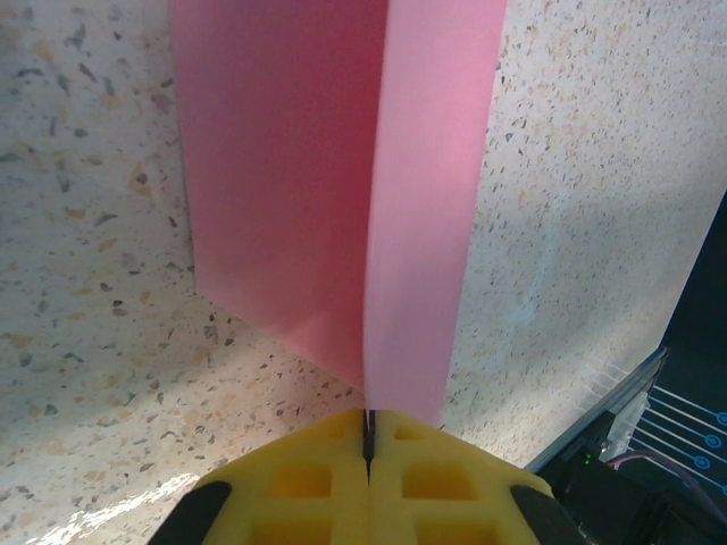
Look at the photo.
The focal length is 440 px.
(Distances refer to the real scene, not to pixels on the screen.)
distance from the spot at x=133, y=242 to the spot at x=156, y=504 is roughly 6.9 centimetres
The image puts the spot at x=156, y=504 at a depth of 10.9 centimetres.
In this photo, of the spot at x=499, y=284 and the spot at x=69, y=295, the more distant one is the spot at x=499, y=284.
Measured from the camera, the spot at x=114, y=124 is 7.5 centimetres away.
